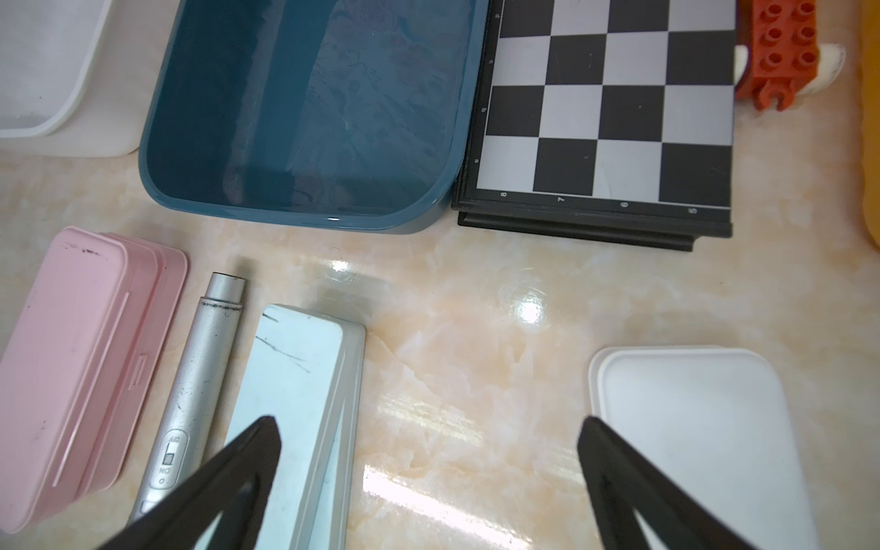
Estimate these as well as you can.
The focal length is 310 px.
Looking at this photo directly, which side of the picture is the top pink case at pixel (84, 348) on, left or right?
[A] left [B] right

A

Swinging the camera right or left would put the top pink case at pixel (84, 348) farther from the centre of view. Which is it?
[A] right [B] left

A

